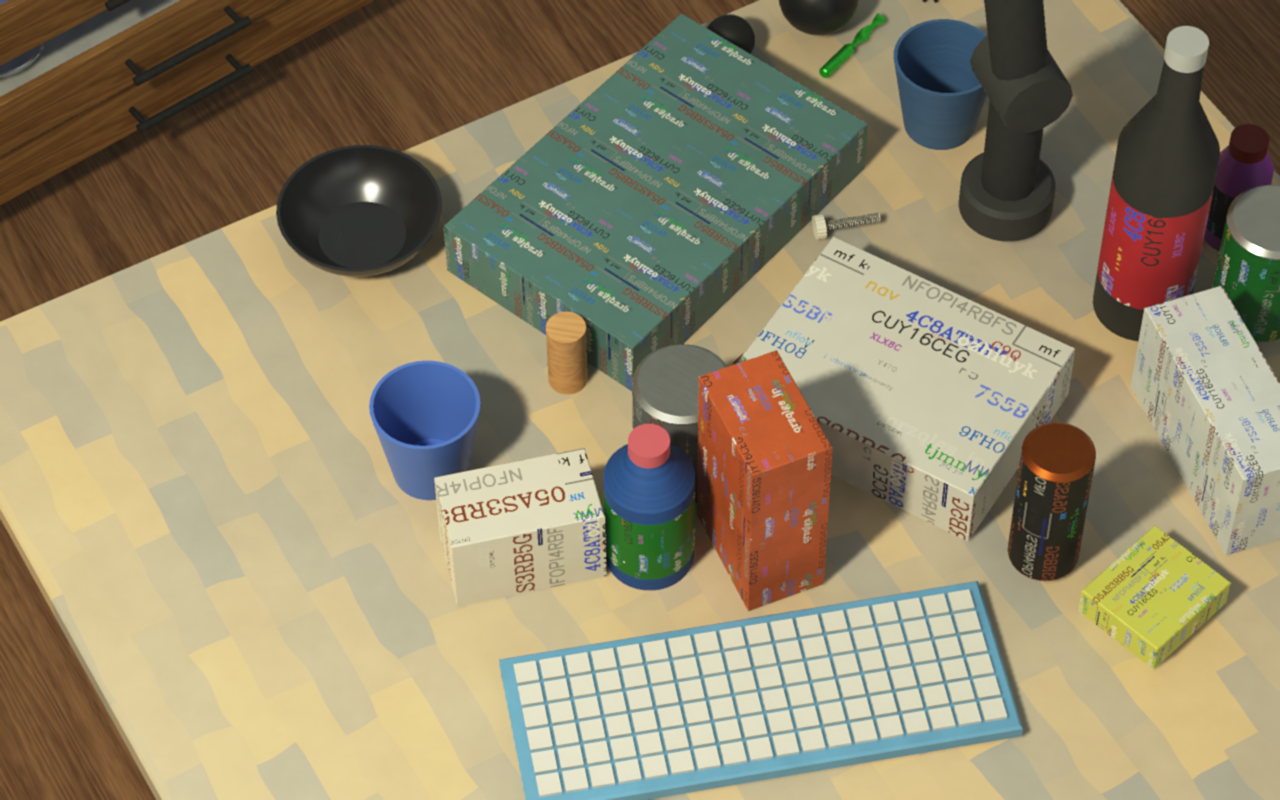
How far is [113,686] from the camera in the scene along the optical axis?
243.2cm

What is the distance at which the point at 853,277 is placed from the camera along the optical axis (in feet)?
8.466

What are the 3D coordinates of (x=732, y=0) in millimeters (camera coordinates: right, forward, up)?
(112, 4045, 483)

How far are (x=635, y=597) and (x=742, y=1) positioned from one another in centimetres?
169.4

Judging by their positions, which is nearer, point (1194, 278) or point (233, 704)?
point (233, 704)

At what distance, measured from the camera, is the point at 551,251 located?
2.603 m

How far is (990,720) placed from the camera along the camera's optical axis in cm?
239.1

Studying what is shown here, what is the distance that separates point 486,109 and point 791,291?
1.424 metres

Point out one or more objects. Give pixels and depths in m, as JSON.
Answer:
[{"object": "box", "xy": [1214, 413], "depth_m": 2.451}]

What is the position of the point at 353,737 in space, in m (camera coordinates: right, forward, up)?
(-0.206, 2.404, -0.242)

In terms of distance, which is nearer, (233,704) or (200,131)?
(233,704)

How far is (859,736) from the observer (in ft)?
7.815

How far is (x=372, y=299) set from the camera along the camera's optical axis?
8.686 ft

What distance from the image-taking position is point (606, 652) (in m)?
2.426

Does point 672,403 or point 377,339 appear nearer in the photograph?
point 672,403

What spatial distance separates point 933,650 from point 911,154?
49.2 centimetres

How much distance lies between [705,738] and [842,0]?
701 millimetres

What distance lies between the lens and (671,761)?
237.1 centimetres
